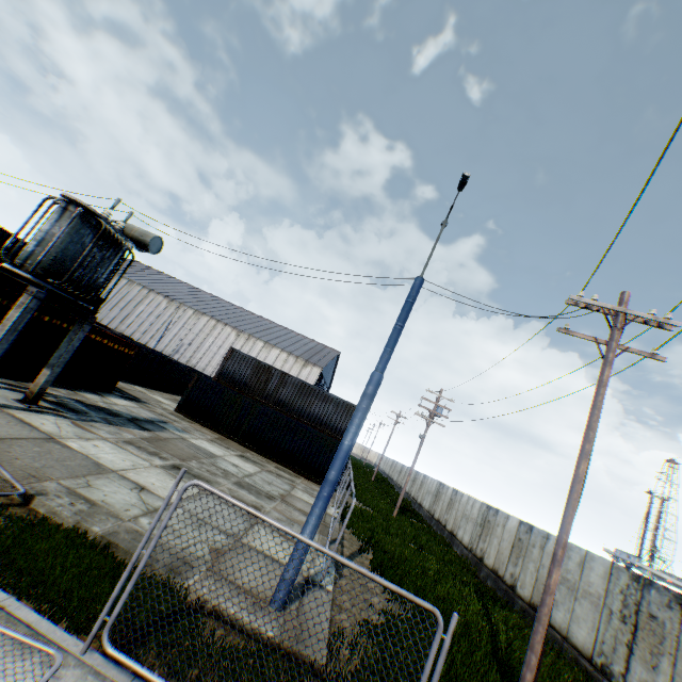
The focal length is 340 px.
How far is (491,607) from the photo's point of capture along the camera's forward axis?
491 inches

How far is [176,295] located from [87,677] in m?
61.9

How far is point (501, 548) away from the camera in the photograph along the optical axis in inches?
682

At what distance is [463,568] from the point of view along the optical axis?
701 inches

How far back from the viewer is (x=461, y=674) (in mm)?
7141

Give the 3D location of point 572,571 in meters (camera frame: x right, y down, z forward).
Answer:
(8.39, 8.35, 12.34)

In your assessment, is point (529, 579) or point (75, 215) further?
point (529, 579)

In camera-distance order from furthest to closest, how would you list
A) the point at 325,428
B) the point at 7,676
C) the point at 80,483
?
the point at 325,428, the point at 80,483, the point at 7,676

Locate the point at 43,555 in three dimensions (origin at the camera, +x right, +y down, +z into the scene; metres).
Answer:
(-4.40, 3.17, 5.04)

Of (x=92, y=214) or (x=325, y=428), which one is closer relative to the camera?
(x=92, y=214)

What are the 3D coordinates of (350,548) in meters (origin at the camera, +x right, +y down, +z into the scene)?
(0.35, 8.00, 13.16)

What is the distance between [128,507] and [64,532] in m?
1.90

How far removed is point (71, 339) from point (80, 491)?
653 cm

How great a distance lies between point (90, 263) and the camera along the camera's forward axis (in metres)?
11.8

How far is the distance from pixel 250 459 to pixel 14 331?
13.1 metres

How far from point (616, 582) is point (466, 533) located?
1229 centimetres

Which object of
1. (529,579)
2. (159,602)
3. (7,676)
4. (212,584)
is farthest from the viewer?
(529,579)

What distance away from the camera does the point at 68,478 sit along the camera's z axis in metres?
7.75

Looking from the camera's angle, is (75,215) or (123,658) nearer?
(123,658)

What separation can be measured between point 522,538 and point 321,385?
46.0 m

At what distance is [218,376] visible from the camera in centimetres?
2703

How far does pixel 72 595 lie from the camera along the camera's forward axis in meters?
4.65

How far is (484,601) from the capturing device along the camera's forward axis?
1287 centimetres
